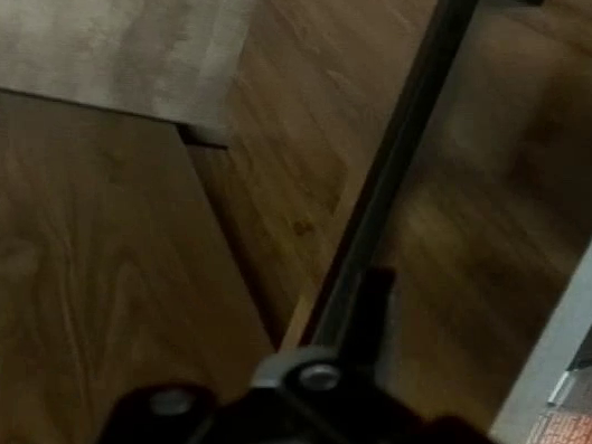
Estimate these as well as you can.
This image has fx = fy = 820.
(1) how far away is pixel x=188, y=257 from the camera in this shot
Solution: 28.5 in.
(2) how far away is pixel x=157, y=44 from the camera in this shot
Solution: 39.8 in.
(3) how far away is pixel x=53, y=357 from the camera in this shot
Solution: 22.5 in.
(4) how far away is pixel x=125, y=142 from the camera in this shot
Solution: 34.8 in.
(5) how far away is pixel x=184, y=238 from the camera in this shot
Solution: 29.6 in.
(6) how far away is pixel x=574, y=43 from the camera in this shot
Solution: 9.7 in.
